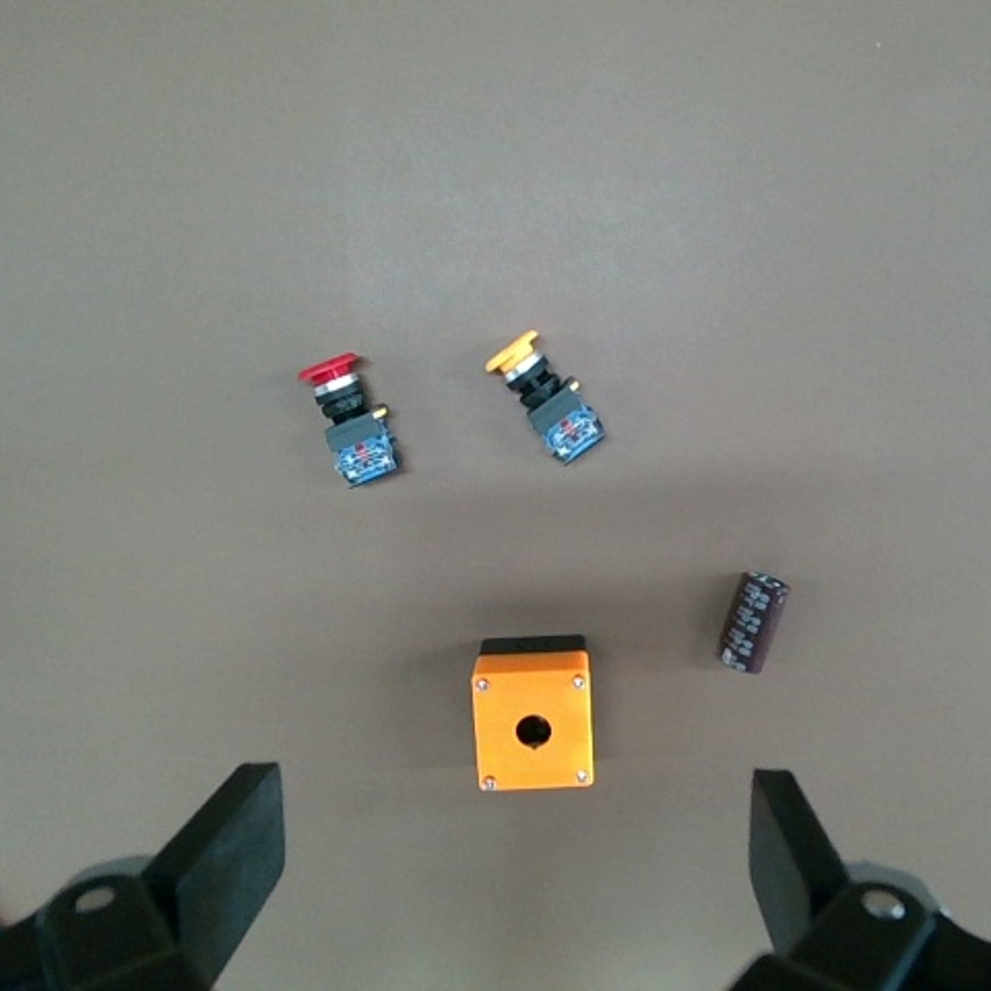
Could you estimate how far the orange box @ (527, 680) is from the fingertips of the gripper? 13.0 inches
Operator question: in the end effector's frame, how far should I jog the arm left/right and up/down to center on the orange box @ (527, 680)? left: 0.7 inches, down: 3.5 inches
